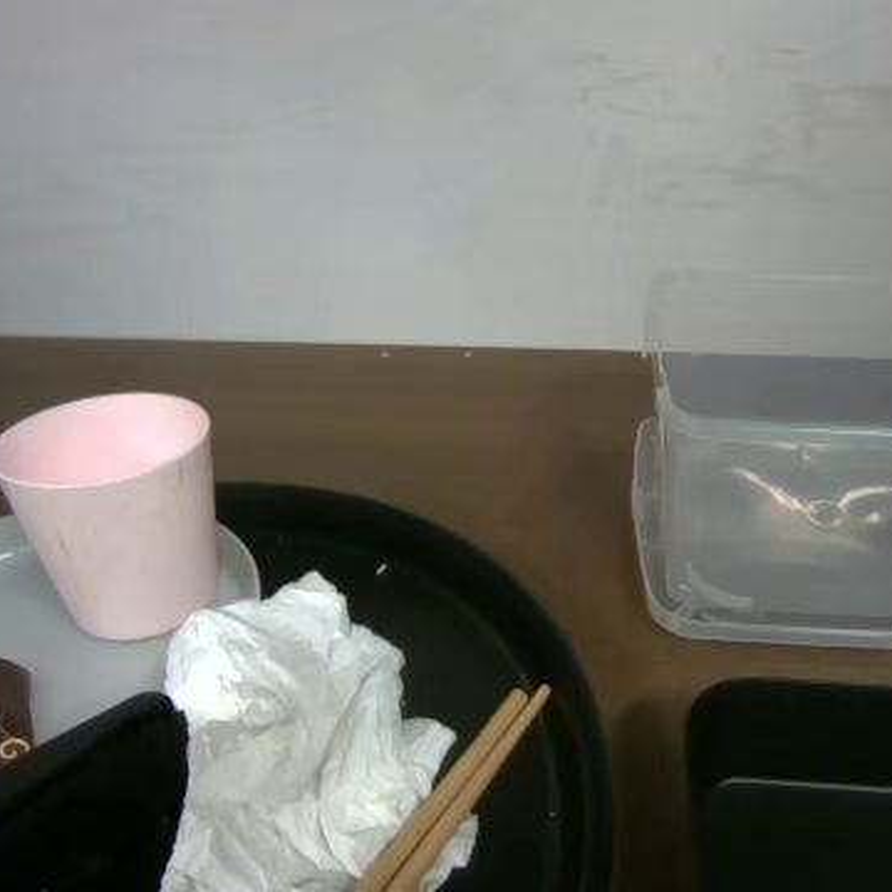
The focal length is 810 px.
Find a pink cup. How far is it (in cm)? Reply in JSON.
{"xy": [117, 533], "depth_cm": 29.6}
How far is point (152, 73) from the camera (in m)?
0.543
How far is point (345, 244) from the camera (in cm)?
59.6
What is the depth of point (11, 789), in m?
0.069
